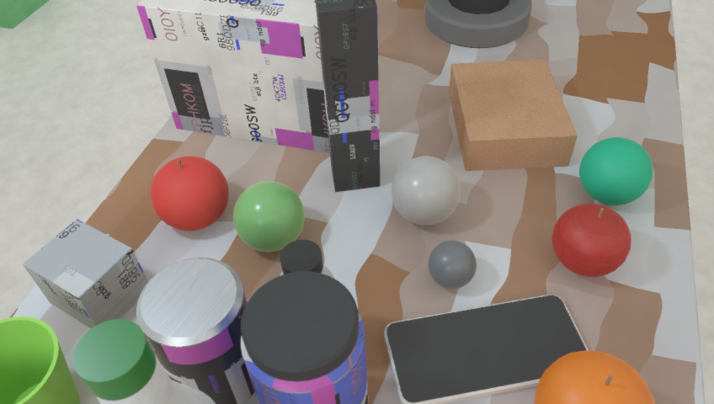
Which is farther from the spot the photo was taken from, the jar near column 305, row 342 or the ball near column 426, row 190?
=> ball
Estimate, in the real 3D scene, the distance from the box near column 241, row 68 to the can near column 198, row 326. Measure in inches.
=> 12.4
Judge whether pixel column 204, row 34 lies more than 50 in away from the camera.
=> no
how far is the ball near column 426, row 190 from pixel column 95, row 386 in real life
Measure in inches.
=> 14.2
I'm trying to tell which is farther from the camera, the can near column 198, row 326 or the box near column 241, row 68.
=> box
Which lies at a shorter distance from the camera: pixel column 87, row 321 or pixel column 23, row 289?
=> pixel column 87, row 321
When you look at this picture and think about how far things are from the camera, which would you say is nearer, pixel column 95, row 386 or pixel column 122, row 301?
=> pixel column 95, row 386
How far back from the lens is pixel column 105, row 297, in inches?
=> 20.4
